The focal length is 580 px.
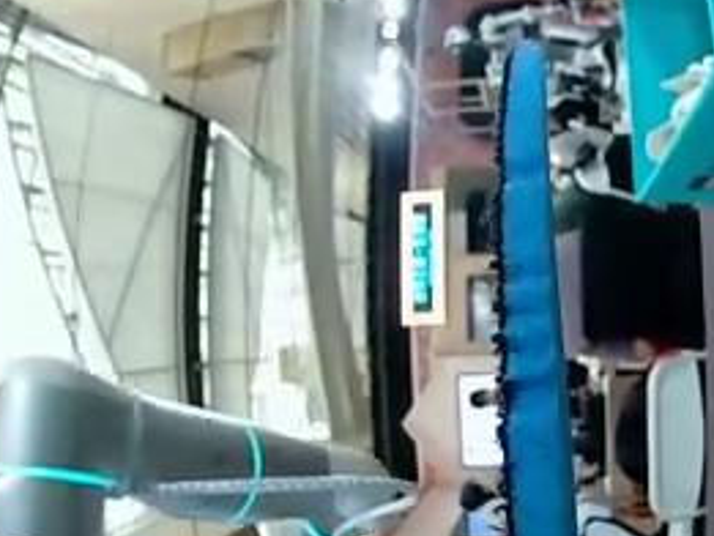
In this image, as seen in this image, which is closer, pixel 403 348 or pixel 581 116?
pixel 581 116

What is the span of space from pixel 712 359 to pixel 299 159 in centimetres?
628.2

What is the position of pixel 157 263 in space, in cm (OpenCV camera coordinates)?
(-226.3, -13.8, 622.0)

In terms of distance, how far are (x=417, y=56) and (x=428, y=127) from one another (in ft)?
3.171

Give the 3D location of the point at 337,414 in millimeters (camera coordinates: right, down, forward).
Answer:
(-278, 1802, 7137)

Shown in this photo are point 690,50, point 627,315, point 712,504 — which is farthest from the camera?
point 627,315

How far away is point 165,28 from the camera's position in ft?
21.532

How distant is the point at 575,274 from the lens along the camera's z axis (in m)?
1.713

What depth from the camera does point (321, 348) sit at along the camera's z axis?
7.089 metres

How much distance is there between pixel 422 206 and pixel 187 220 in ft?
9.580

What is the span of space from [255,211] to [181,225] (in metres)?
0.901

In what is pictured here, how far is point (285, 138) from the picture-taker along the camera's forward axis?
21.795 ft

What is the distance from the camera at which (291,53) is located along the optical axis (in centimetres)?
649.1

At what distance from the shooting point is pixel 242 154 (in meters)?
6.792

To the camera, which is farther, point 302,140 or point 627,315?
point 302,140

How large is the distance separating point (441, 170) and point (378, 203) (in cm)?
89.1

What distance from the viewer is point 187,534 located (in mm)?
5624

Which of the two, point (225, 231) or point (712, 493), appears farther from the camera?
point (225, 231)

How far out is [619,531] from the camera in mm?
2746

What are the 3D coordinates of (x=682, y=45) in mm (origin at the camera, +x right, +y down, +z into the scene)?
(388, -315, 630)

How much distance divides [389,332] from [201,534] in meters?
3.448

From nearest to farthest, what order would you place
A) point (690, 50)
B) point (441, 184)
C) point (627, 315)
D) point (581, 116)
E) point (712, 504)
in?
point (690, 50) → point (712, 504) → point (627, 315) → point (581, 116) → point (441, 184)

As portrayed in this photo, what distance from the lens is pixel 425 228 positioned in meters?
7.277
